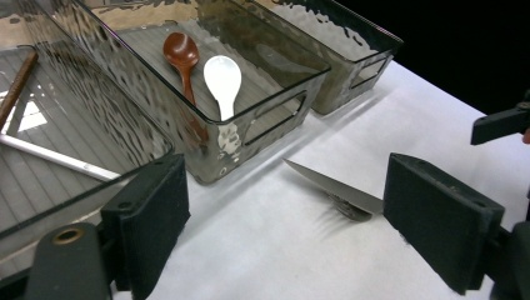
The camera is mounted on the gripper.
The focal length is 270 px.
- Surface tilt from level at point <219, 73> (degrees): 16
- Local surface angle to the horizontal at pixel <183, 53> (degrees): 11
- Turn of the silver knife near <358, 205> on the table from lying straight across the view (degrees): 17
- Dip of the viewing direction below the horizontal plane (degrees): 46
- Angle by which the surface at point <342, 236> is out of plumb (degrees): 90
